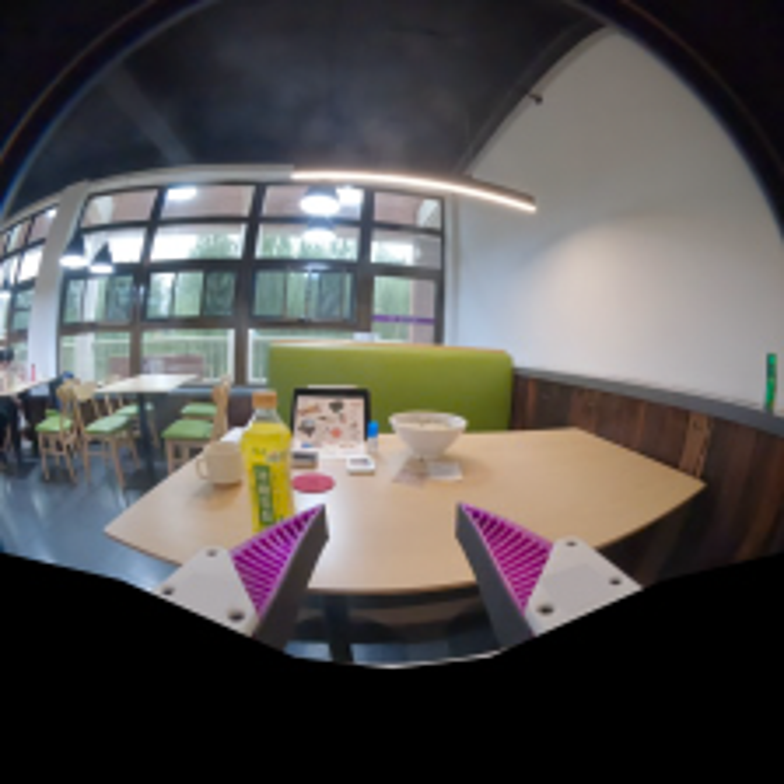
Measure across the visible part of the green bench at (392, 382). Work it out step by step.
Real span ≈ 34.4 cm
Endpoints: (392, 344), (392, 411)
Apparent span = 411 - 344 = 67 px
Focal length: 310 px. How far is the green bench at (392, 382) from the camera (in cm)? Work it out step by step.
Distance = focal length · real span / apparent span = 310 · 34.4 / 67 = 159.2 cm
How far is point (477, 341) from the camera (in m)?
2.57
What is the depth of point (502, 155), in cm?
192.8
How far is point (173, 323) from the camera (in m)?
2.76
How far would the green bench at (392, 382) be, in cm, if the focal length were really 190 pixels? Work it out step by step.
Distance = focal length · real span / apparent span = 190 · 34.4 / 67 = 97.6 cm
